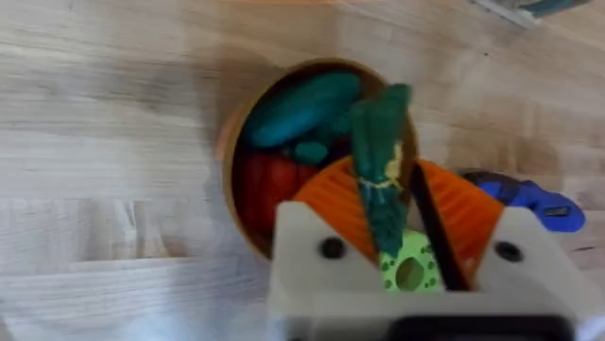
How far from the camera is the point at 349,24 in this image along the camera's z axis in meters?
0.340

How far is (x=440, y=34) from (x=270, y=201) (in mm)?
289

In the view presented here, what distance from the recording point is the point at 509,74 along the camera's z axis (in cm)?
43.1

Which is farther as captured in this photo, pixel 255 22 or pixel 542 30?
pixel 542 30

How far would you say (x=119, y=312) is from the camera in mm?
260

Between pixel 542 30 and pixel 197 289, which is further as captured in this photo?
pixel 542 30

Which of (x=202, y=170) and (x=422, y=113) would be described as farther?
(x=422, y=113)

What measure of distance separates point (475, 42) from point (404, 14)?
10.7 centimetres

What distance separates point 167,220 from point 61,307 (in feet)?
0.301

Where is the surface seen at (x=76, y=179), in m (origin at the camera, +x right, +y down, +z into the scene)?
(-0.162, 0.004, 0.249)

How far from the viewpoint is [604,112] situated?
511 millimetres

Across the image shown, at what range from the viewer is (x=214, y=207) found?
0.941 ft

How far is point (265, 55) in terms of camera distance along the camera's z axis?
30.6 centimetres

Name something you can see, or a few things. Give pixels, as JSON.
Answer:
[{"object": "vegetable", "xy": [379, 142]}, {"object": "bucket", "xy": [230, 142]}]

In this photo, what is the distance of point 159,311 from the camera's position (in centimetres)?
27.1

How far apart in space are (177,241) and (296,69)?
0.163 metres

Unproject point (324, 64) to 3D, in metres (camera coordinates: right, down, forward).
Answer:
(0.016, -0.072, 0.228)

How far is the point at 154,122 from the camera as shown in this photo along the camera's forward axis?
10.61 inches
